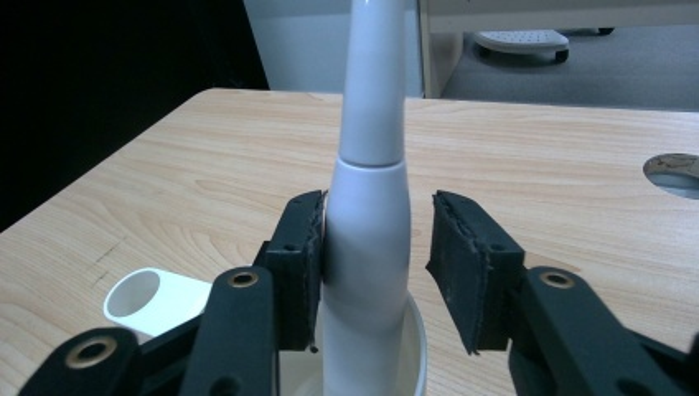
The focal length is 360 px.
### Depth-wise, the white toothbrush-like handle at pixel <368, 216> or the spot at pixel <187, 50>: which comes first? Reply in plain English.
Looking at the white toothbrush-like handle at pixel <368, 216> and the spot at pixel <187, 50>, what sits nearer the lens is the white toothbrush-like handle at pixel <368, 216>.

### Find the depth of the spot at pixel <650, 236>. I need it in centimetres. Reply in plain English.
The spot at pixel <650, 236> sits 21.6 cm from the camera.

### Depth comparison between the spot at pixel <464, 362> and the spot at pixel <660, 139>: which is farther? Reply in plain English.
Of the two, the spot at pixel <464, 362> and the spot at pixel <660, 139>, the farther is the spot at pixel <660, 139>.

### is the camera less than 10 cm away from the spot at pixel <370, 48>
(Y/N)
Y.

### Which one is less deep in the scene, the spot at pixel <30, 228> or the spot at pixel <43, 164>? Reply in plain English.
Of the spot at pixel <43, 164> and the spot at pixel <30, 228>, the one nearer the lens is the spot at pixel <30, 228>.

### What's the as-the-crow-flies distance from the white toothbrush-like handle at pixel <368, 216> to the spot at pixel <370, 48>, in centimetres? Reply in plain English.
The segment joining the white toothbrush-like handle at pixel <368, 216> and the spot at pixel <370, 48> has a length of 3.6 cm.

